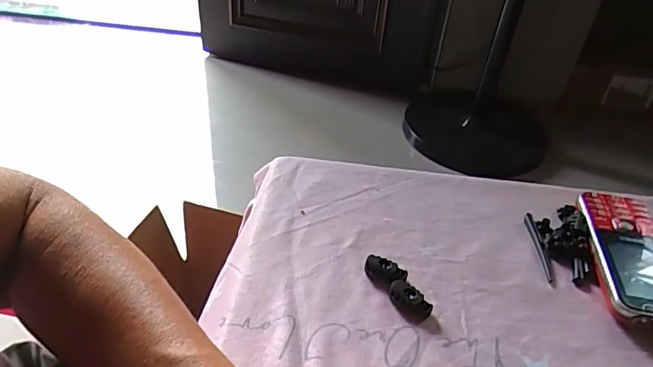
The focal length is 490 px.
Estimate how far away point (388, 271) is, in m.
0.322
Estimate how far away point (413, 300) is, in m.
0.306
